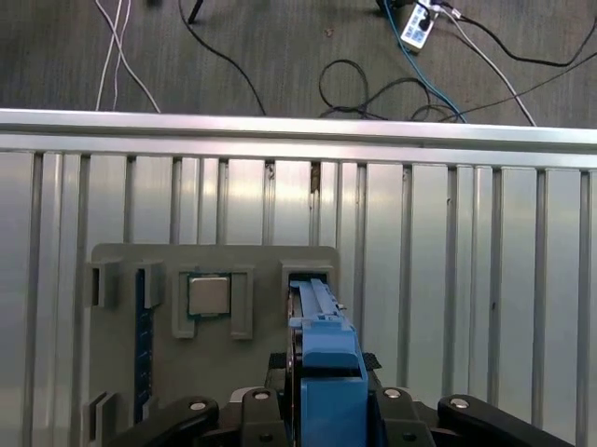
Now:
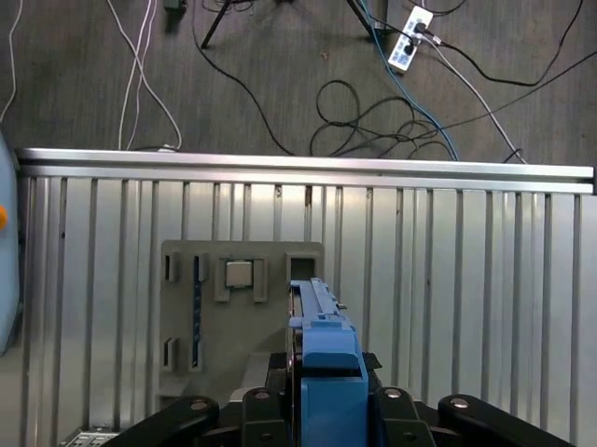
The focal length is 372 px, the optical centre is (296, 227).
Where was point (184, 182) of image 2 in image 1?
[128, 156]
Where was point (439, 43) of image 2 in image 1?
[459, 17]
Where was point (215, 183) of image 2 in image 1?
[174, 158]
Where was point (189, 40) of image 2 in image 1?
[175, 14]
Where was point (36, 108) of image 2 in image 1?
[0, 90]
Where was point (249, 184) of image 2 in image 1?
[226, 160]
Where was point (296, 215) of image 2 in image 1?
[296, 208]
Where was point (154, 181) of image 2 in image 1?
[83, 154]
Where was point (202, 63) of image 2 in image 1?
[190, 40]
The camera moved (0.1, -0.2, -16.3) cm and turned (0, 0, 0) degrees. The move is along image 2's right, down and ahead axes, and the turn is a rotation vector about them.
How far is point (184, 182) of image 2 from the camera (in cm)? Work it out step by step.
In image 1: (128, 156)
Lens distortion: small
Corrected for the turn = (128, 156) rotated by (0, 0, 0) degrees = (128, 156)
Shift in x = 128 - 184 = -56 px
Pixels from centre = 128 - 296 = -168 px
Depth = (focal length × move right - pixels from centre × move ahead) / shift = (372 × 0.1 - (-168) × (-16.3)) / (-56) = (37.2 - 2738.4) / (-56) = -2701.2 / (-56) = 48.2 cm
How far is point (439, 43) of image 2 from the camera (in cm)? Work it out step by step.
In image 1: (459, 17)
Lens distortion: small
Corrected for the turn = (459, 17) rotated by (0, 0, 0) degrees = (459, 17)
Shift in y = 17 - 43 = -26 px
Pixels from centre = 17 - 227 = -210 px
Depth = (focal length × move down - pixels from centre × move ahead) / shift = (372 × (-0.2) - (-210) × (-16.3)) / (-26) = (-74.4 - 3423) / (-26) = -3497.4 / (-26) = 134.5 cm
